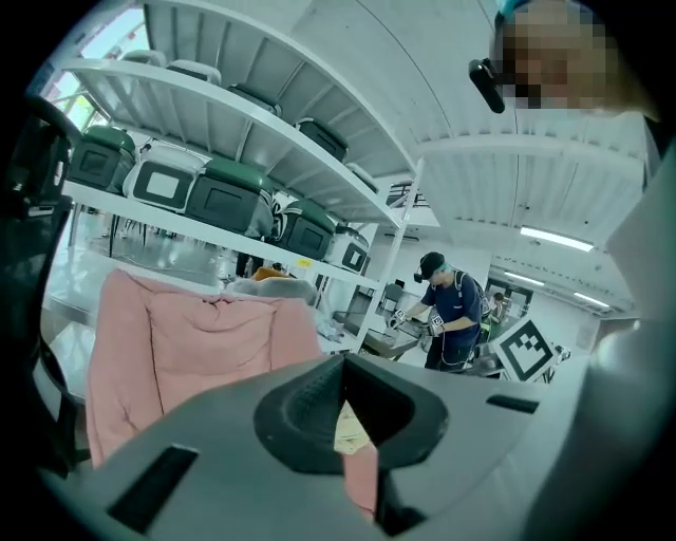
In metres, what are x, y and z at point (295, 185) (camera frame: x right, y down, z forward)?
(-0.305, -0.581, 0.962)

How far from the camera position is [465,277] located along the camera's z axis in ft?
3.451

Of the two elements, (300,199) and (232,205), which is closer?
(232,205)

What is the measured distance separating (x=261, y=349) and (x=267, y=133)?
2.627 ft

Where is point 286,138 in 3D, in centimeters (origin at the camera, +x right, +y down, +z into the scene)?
(-19.2, -47.3, 44.9)

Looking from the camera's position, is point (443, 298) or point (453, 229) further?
point (453, 229)

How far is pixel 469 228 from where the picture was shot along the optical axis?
2.787 m

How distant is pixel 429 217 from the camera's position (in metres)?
3.432

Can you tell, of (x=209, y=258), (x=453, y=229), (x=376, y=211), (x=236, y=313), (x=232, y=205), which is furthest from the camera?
(x=453, y=229)

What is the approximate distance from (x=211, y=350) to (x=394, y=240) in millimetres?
1068

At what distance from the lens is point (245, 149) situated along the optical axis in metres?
0.616

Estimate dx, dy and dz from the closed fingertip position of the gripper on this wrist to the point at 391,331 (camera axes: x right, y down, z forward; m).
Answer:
(0.451, 0.484, 1.260)

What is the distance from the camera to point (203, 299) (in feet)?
1.223

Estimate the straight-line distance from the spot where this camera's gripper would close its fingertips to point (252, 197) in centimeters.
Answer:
59.2

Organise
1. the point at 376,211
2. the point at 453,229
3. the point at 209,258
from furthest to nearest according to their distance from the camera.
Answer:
the point at 453,229, the point at 209,258, the point at 376,211

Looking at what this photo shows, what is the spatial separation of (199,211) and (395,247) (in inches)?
40.73

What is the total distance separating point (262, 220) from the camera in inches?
21.74

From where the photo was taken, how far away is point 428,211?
3455 millimetres

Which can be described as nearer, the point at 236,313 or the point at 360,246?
the point at 236,313

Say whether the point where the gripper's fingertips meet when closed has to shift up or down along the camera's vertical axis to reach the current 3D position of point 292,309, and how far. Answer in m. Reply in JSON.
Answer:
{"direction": "down", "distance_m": 0.082}

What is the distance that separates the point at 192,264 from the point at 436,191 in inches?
194.27

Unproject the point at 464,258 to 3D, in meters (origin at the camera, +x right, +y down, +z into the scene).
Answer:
(3.403, -0.393, 3.759)

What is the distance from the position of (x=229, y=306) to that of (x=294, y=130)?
0.633 m

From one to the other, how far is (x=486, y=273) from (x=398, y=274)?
252.4 centimetres

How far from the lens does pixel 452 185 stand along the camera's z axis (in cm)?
212.0

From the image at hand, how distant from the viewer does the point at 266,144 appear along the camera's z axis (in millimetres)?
553

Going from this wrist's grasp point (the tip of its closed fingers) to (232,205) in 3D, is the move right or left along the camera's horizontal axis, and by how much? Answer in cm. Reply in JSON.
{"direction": "left", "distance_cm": 38.4}
